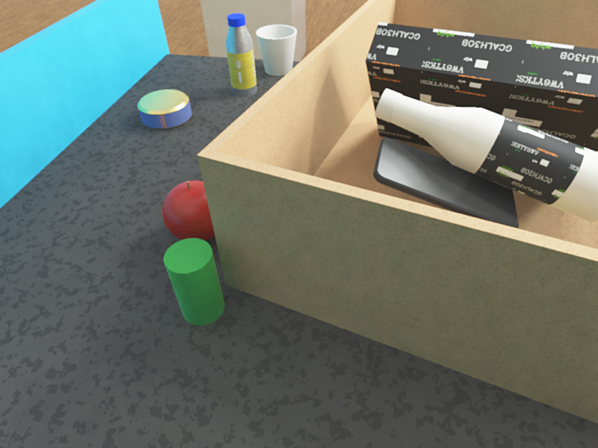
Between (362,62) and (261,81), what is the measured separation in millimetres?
244

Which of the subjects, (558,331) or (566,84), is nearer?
(558,331)

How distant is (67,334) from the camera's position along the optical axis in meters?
0.419

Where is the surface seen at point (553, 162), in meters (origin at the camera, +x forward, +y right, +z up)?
(0.377, 0.229, 0.055)

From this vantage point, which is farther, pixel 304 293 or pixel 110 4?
pixel 110 4

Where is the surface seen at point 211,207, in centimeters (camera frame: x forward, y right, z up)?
(38.2, -8.0, 1.5)

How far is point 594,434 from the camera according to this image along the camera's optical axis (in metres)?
0.340

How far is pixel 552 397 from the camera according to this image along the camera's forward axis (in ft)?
1.148

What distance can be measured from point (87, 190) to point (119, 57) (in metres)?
0.329

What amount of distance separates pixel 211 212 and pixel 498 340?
0.872ft

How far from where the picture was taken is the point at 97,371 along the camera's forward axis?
39.0 centimetres

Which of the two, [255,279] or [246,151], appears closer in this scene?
[246,151]

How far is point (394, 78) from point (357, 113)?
229mm

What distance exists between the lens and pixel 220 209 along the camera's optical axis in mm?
378

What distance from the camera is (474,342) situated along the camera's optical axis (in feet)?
1.139

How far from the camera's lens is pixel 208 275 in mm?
384

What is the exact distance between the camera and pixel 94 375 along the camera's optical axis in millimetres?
387
